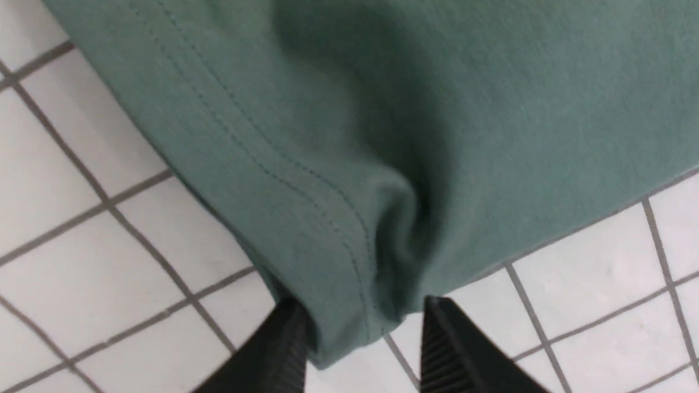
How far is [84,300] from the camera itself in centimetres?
16.7

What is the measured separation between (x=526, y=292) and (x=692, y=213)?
0.191ft

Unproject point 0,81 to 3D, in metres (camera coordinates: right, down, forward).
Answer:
(-0.089, -0.029, 0.140)

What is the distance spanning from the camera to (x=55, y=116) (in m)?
0.144

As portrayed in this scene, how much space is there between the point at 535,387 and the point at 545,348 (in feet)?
0.395

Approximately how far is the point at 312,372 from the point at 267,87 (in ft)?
0.334

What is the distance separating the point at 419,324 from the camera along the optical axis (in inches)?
7.16

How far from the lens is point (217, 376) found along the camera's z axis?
0.272ft

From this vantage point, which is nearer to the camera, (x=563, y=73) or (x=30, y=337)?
(x=563, y=73)

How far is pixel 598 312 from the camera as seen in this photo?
7.35 inches

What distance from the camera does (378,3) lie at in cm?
12.4

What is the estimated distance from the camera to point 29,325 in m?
0.169

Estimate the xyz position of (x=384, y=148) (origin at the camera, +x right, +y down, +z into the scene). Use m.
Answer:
(0.009, -0.012, 0.136)

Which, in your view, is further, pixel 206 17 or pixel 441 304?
pixel 206 17

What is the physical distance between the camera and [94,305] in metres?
0.168

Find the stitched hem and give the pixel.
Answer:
(304, 207)

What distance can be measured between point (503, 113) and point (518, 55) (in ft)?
0.041

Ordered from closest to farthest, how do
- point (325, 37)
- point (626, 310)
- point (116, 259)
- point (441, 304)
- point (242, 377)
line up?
point (242, 377) → point (441, 304) → point (325, 37) → point (116, 259) → point (626, 310)
